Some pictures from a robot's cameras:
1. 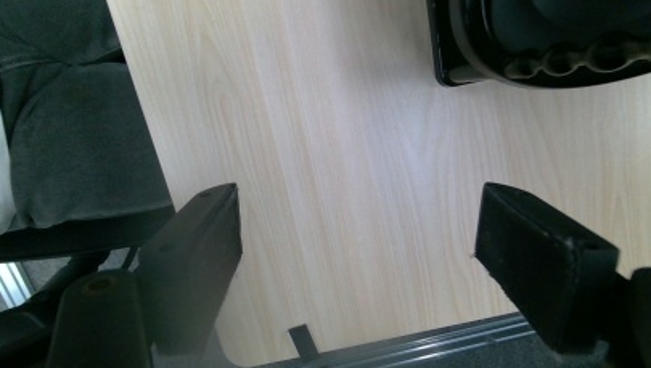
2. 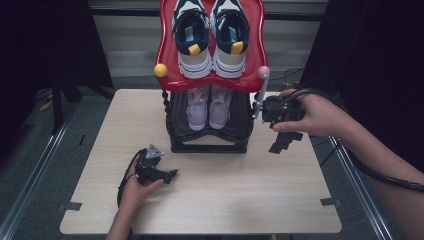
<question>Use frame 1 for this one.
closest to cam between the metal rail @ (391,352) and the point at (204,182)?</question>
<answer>point at (204,182)</answer>
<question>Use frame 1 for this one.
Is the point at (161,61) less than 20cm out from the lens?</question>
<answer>Nope.</answer>
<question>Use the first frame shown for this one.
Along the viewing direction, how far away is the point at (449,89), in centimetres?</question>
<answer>31</answer>
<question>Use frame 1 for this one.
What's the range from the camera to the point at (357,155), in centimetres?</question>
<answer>33</answer>
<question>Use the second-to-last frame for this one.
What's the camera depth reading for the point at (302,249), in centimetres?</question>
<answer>35</answer>
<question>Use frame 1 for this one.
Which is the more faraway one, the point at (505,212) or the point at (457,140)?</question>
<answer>point at (457,140)</answer>
